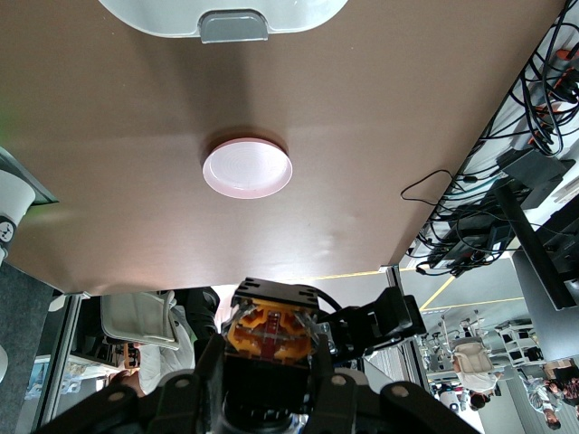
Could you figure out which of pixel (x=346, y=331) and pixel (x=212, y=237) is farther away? pixel (x=212, y=237)
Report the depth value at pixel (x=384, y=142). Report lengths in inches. approximately 28.8 inches
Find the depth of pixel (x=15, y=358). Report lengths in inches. approximately 44.1 inches
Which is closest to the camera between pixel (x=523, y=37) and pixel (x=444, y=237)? pixel (x=523, y=37)
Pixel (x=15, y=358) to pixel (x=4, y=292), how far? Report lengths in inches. approximately 9.1 inches
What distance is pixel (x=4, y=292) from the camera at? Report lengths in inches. approximately 41.9 inches
